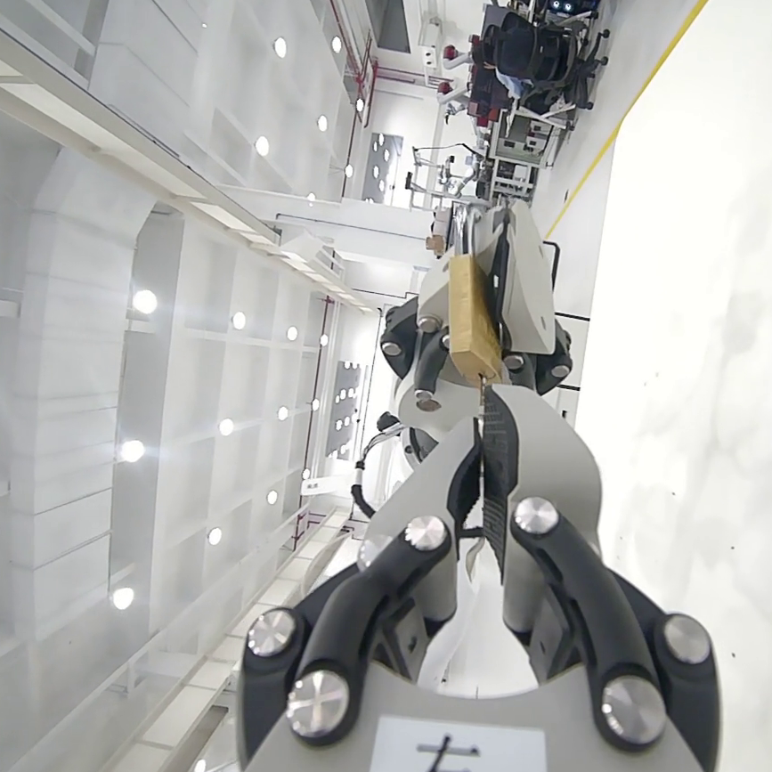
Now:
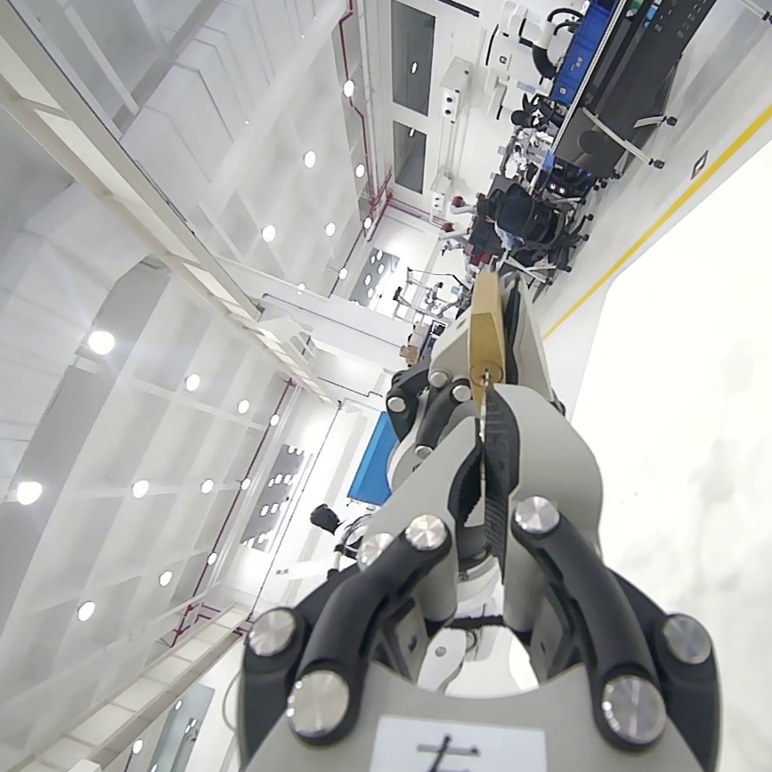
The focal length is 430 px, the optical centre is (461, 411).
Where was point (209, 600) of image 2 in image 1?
[314, 508]
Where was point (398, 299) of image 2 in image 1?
[411, 187]
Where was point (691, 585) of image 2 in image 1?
[710, 457]
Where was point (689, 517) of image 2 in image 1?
[708, 388]
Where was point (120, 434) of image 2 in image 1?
[191, 383]
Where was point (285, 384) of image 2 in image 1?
[324, 302]
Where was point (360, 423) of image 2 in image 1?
hidden
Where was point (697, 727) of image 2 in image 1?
on the gripper
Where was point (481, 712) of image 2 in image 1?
on the gripper
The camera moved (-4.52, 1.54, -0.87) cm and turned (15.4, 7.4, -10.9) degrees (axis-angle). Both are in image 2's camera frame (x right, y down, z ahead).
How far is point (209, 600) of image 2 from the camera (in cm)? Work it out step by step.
Match in image 1: (314, 508)
Lens distortion: too large to triangulate
Depth by eye ≈ 582.3 cm
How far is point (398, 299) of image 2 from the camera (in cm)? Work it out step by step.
Match in image 1: (411, 187)
Lens distortion: small
With the camera's turn undone = (411, 187) rotated by (-15.4, -7.4, 10.9) degrees = (391, 306)
Shift in x = 391 - 398 = -7 px, too small to triangulate
Depth by eye ≈ 602.6 cm
